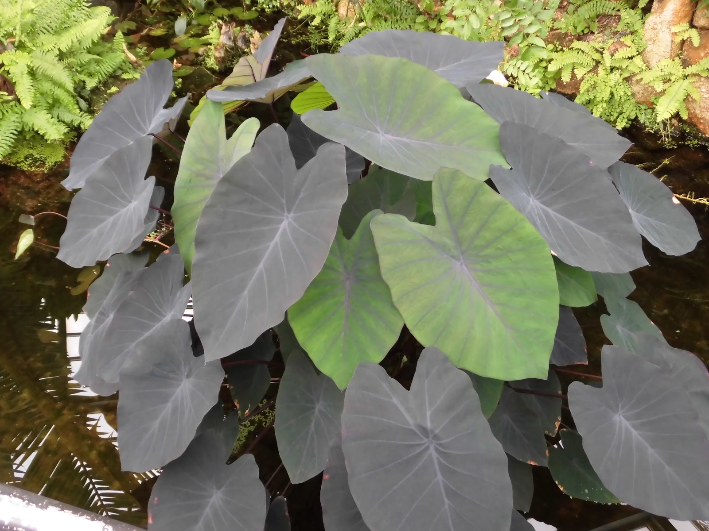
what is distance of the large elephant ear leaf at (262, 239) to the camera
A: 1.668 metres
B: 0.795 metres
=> B
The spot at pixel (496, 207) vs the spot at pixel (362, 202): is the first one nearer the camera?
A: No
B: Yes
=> B
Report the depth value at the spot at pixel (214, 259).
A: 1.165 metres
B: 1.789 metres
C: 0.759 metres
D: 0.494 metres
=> C
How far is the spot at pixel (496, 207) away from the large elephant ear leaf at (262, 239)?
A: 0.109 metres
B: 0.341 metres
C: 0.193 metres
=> B
